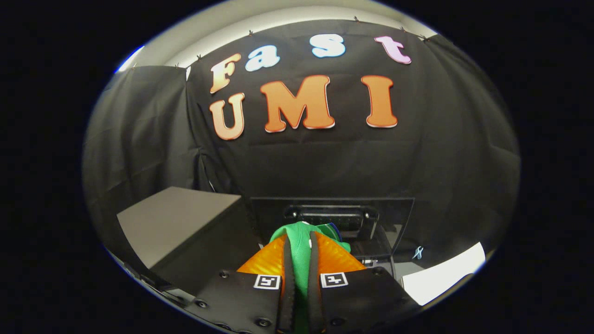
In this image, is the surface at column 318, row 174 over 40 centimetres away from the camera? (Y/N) Y.
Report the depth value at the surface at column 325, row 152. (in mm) 756 millimetres.
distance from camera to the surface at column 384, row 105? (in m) 0.601 metres.
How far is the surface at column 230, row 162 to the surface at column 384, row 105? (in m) 0.996 metres.
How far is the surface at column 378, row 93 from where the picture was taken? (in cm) 58.3 centimetres.
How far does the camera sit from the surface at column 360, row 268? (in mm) 70 millimetres.
